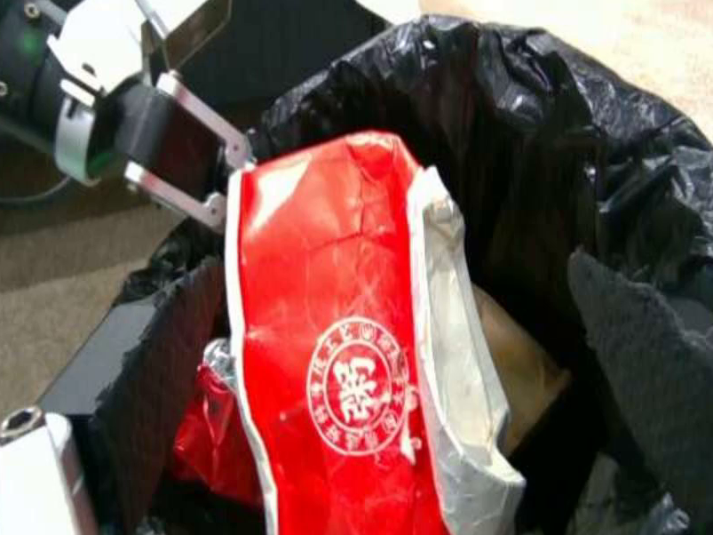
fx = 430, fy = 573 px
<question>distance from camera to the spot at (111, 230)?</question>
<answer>Close to 77.2 centimeters.</answer>
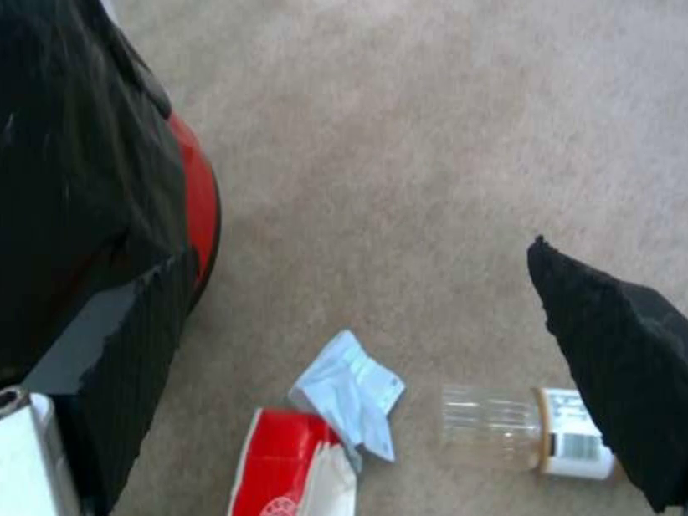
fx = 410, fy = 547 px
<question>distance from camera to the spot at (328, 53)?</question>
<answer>Close to 79.0 centimeters.</answer>
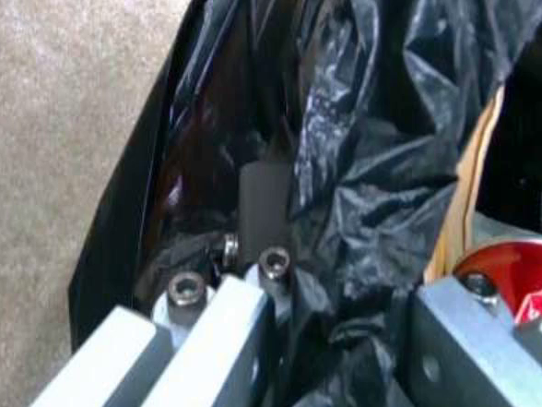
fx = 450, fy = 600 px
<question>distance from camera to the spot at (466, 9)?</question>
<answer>Close to 8.4 centimeters.</answer>
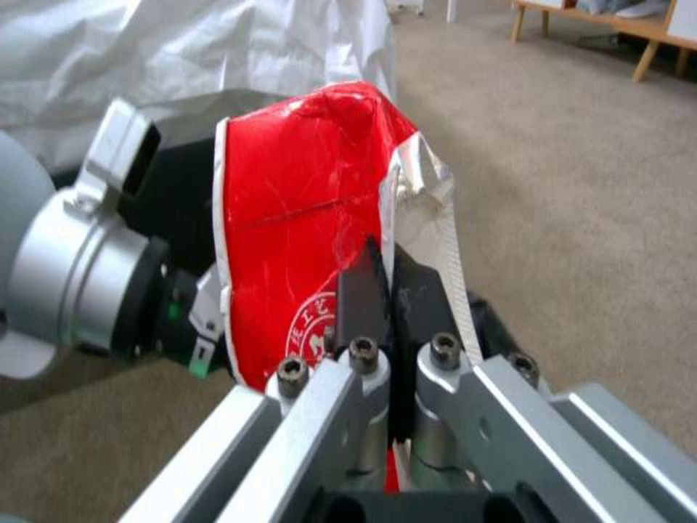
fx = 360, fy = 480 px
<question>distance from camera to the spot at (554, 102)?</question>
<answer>Close to 140.6 centimeters.</answer>
